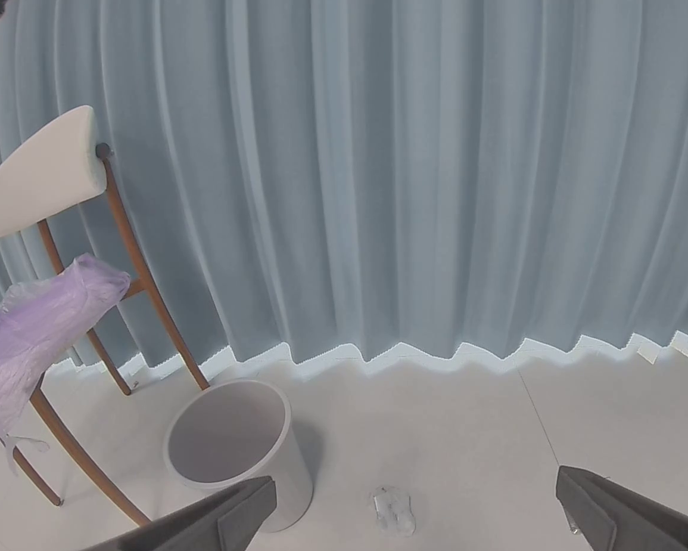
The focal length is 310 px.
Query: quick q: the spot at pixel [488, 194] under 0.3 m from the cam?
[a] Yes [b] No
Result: [b] No
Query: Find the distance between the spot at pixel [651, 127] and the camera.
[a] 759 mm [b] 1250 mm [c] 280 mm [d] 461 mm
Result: [d] 461 mm
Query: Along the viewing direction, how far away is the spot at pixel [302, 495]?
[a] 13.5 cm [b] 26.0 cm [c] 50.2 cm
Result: [c] 50.2 cm
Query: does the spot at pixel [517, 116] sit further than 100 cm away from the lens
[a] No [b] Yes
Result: [a] No
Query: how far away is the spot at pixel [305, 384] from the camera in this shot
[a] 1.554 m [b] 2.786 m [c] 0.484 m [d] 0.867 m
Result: [d] 0.867 m
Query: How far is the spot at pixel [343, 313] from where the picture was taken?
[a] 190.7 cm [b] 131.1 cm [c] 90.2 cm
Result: [c] 90.2 cm
